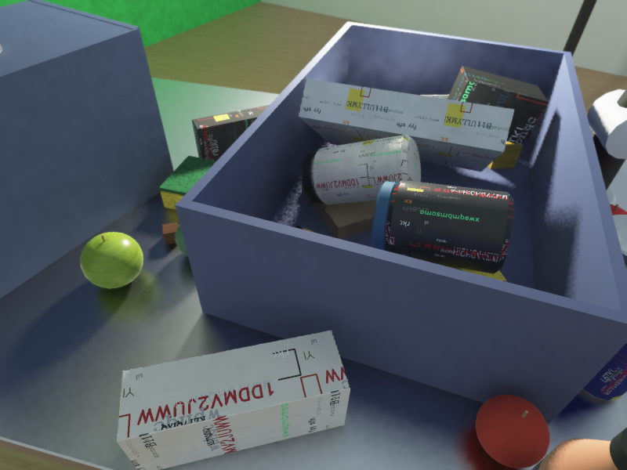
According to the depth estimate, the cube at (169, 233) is 23.5 inches from the camera.
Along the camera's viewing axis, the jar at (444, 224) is 16.9 inches out.
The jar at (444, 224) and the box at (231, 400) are 10.3 inches apart.
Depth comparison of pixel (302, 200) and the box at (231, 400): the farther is pixel (302, 200).
